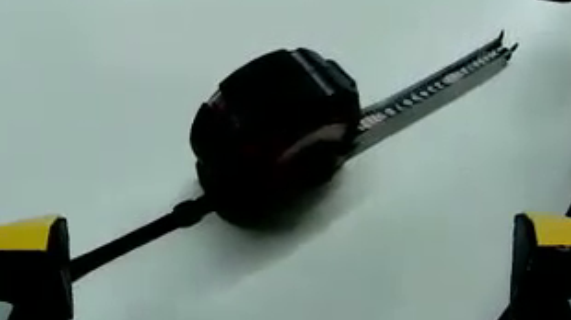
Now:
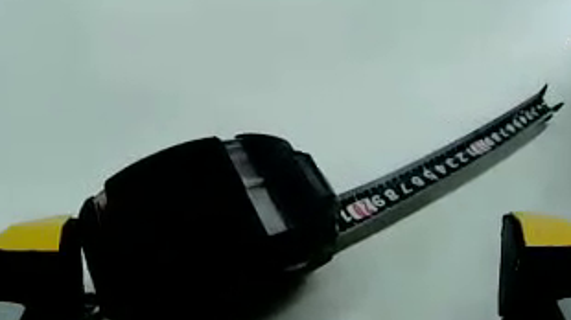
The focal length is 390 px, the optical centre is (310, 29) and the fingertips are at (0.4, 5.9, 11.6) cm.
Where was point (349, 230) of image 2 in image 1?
[363, 136]
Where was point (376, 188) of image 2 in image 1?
[378, 108]
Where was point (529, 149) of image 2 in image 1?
[496, 80]
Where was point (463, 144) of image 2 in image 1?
[438, 76]
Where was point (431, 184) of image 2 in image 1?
[419, 103]
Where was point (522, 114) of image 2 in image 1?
[484, 54]
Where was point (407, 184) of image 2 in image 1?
[401, 104]
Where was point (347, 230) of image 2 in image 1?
[362, 136]
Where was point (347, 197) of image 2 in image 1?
[358, 115]
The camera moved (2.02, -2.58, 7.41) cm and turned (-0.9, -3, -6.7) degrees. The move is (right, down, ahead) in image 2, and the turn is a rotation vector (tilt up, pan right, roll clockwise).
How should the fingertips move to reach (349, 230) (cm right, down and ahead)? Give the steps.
Match in image 1: (363, 136)
Lens distortion: too large to triangulate
Estimated depth ≈ 16.7 cm
Right of the camera ≈ 1.8 cm
Down from the camera ≈ 9.6 cm
From the fingertips = (right, down, depth) - fingertips = (1.8, 9.6, 16.7) - (0.4, 5.9, 11.6) = (1.4, 3.7, 5.1) cm
Between the fingers? no
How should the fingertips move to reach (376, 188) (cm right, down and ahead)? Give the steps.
Match in image 1: (378, 108)
Lens distortion: too large to triangulate
Estimated depth ≈ 19.0 cm
Right of the camera ≈ 3.4 cm
Down from the camera ≈ 8.3 cm
From the fingertips = (right, down, depth) - fingertips = (3.4, 8.3, 19.0) - (0.4, 5.9, 11.6) = (3.0, 2.4, 7.4) cm
Between the fingers? no
